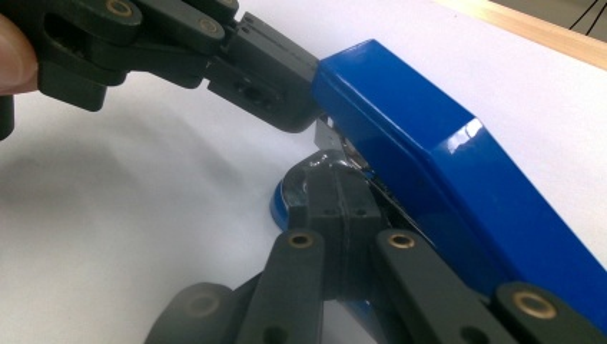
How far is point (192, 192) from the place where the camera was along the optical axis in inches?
5.40

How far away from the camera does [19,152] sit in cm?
15.1

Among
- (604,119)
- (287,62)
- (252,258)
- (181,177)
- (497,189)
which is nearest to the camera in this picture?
(497,189)

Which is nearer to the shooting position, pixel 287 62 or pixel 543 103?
pixel 287 62

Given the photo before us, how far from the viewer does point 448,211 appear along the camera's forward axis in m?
0.068

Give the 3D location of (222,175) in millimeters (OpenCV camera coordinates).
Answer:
(-37, 2, 144)

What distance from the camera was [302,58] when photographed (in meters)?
0.103

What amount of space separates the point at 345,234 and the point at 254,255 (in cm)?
6.2

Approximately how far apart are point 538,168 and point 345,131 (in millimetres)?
122

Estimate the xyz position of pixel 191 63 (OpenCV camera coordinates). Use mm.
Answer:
(-31, -30, 87)

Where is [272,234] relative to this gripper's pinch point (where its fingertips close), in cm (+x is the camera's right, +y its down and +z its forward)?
(-2.1, 1.9, 1.2)

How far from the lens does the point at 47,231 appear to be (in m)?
0.124

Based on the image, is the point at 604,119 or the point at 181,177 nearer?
the point at 181,177

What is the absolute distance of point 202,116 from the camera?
169mm

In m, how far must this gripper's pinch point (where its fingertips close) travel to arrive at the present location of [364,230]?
0.046

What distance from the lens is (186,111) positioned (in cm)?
17.1

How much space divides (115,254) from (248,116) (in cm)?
9.0

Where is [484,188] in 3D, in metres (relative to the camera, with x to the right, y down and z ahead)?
(0.040, 0.004, 0.067)

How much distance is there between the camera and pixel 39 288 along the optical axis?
11.0 cm

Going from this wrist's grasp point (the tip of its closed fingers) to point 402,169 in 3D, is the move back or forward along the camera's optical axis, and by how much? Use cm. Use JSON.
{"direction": "back", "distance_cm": 3.9}

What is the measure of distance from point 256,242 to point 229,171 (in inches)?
1.56

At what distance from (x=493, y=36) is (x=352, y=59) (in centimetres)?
20.7

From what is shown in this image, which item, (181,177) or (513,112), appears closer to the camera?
(181,177)

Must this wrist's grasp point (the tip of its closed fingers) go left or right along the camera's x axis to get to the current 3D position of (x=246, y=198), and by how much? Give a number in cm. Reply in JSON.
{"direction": "left", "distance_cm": 3.3}

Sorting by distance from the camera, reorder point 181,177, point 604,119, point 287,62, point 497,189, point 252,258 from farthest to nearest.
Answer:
point 604,119 > point 181,177 > point 252,258 > point 287,62 > point 497,189

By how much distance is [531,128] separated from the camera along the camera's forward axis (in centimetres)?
16.7
